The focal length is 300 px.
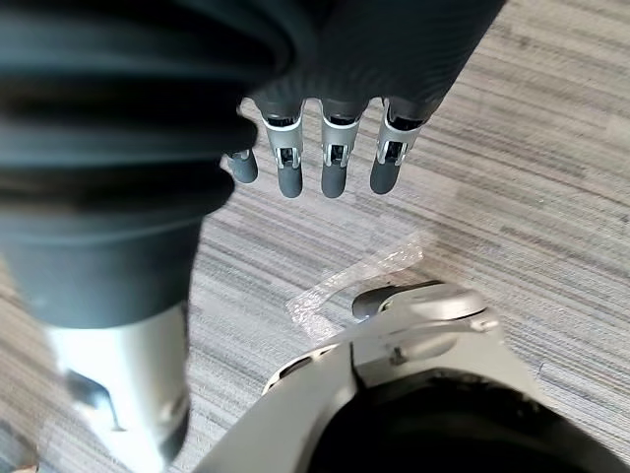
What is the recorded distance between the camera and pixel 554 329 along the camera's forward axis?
0.53 metres

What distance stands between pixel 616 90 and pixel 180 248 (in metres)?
0.77

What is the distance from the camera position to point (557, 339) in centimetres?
52.4

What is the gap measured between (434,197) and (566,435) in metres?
0.49

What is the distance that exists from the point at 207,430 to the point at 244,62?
0.70m

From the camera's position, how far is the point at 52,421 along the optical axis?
0.64 metres

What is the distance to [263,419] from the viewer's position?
136mm

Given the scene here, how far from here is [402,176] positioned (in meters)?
0.57

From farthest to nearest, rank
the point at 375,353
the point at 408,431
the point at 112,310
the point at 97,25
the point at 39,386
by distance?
the point at 39,386
the point at 375,353
the point at 408,431
the point at 112,310
the point at 97,25

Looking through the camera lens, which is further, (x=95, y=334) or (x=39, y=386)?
(x=39, y=386)

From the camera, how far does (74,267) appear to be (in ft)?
0.22

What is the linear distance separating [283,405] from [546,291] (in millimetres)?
583

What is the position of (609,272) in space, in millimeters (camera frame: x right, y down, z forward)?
(526, 42, 509)

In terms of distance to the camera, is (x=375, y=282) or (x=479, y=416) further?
(x=375, y=282)

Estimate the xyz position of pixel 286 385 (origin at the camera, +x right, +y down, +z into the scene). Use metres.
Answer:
(-0.011, 0.073, 0.157)

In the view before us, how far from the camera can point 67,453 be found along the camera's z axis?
632mm

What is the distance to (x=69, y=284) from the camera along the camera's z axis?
68 millimetres

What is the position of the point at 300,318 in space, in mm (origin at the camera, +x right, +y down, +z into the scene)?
(-12, 139, 585)

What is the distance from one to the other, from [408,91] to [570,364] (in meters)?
0.66

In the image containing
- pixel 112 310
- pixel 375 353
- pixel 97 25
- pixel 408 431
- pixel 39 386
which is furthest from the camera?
pixel 39 386

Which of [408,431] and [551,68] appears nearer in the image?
[408,431]

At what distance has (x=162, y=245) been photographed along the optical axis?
6.7cm

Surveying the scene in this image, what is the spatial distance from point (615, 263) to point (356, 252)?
44.4 cm
